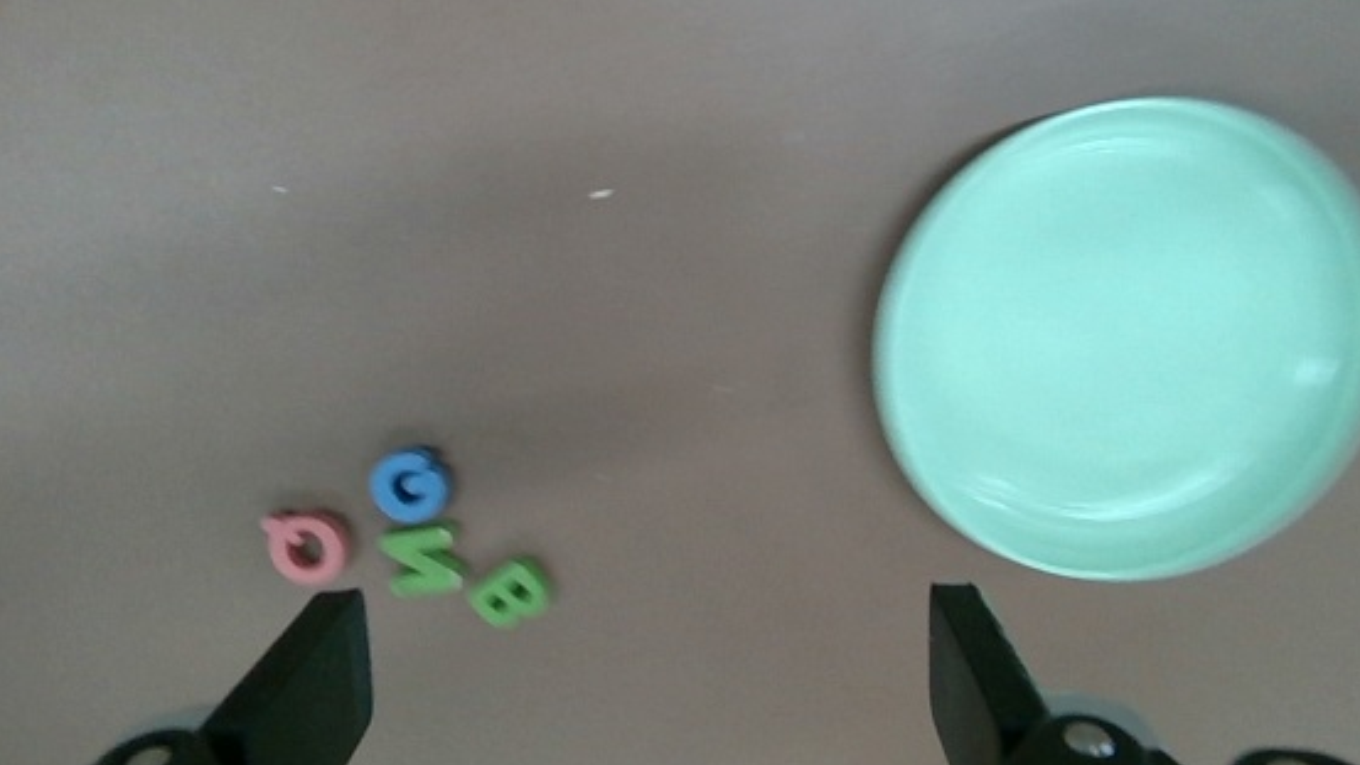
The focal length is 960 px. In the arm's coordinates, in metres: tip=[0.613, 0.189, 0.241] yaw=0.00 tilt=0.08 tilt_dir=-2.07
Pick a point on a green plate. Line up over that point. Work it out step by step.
Green plate: at (1134, 325)
Going straight down, the gripper lands at: (702, 293)
Offset right in the image ≈ 0.180 m
Offset up in the image ≈ -0.014 m
Image right, in the arm's axes = (cos(yaw), sin(yaw)) = (cos(0.00), sin(0.00)) = (1.000, 0.000)
Image up, in the arm's axes = (-sin(yaw), cos(yaw)) = (0.000, 1.000)
Move = offset right * image right + offset up * image up = 0.180 * (1.000, 0.000) + (-0.014) * (0.000, 1.000) = (0.180, -0.014) m
New position = tip + move = (0.613, 0.189) + (0.180, -0.014) = (0.793, 0.175) m
Distance to move = sqrt(0.180^2 + (-0.014)^2) = 0.181 m
Lined up before the move (within 0.02 m)? 0.181 >= 0.02, so no
